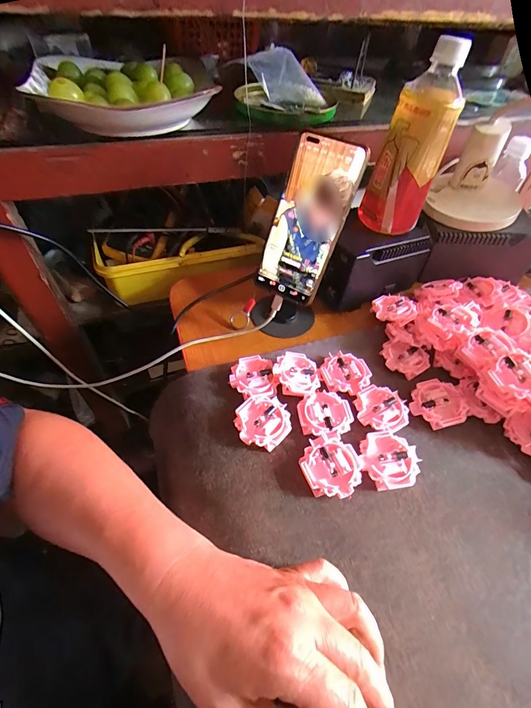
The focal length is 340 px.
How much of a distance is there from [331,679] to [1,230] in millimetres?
479

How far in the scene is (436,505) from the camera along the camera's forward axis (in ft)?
0.983

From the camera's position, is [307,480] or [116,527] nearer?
[116,527]

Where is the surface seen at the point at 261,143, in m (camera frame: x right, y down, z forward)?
(-0.005, -0.254, 0.409)

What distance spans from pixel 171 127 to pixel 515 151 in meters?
0.501

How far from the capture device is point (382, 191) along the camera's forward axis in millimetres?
409

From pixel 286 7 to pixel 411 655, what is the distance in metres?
0.575

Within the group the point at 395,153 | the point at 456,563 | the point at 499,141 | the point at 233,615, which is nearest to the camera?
the point at 233,615

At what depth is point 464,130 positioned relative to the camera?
49.3cm

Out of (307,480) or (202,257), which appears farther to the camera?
(202,257)

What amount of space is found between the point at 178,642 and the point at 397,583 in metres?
0.167

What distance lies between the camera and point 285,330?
1.429ft

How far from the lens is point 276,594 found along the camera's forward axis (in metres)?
0.201

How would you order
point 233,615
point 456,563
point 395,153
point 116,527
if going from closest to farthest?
point 233,615, point 116,527, point 456,563, point 395,153

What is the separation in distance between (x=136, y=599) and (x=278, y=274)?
316mm

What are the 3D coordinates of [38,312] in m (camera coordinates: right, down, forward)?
(-0.320, -0.058, 0.477)

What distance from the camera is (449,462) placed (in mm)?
327

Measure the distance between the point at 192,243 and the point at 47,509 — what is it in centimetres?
41.2

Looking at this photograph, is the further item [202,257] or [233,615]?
[202,257]

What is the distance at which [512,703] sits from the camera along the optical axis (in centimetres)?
22.2

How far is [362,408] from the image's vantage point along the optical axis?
1.142 ft

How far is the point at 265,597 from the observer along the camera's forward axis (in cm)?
19.8

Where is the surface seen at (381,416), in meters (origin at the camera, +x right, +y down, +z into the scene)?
(0.116, 0.063, 0.339)
